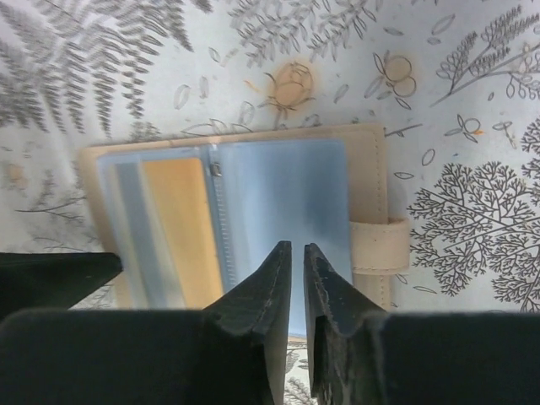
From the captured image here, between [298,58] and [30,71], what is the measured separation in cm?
15.1

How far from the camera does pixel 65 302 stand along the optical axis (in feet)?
0.658

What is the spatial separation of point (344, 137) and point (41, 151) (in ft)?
0.575

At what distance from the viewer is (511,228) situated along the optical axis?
140 millimetres

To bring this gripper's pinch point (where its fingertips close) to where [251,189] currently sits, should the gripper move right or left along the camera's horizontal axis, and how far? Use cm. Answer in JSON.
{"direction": "left", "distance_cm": 1.9}

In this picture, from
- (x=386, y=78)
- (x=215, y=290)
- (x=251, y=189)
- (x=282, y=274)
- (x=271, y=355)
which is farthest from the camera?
(x=215, y=290)

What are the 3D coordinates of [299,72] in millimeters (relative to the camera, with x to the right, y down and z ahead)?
(13, -55, 156)

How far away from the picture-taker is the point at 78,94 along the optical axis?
0.200 m

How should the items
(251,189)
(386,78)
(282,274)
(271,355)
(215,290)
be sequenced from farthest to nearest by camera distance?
(215,290)
(251,189)
(386,78)
(282,274)
(271,355)

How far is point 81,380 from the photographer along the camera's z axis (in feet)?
0.102

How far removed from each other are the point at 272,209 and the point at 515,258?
0.349 ft

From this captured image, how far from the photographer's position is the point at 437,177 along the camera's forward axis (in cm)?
14.5

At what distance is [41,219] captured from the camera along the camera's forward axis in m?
0.234

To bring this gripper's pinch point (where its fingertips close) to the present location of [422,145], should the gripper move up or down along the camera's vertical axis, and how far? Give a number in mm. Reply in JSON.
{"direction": "up", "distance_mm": 43}

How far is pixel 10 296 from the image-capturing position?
184mm

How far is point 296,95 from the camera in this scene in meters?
0.158

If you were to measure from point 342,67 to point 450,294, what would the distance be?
0.109m

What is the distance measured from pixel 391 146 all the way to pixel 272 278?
81 millimetres

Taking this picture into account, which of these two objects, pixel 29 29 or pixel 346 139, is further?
pixel 29 29

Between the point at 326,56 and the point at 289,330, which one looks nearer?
the point at 326,56

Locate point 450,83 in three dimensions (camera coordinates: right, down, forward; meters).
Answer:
(0.070, -0.046, 0.136)

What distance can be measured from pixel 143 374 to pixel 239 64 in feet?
0.503

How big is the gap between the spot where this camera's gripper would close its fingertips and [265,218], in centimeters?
3.2

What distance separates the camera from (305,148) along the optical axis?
0.161 metres

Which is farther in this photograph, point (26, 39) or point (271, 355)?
point (26, 39)

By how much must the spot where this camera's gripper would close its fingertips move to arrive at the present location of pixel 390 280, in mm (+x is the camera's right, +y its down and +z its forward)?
(44, 16, 15)

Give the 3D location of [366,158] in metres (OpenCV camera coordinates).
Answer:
(0.042, -0.019, 0.154)
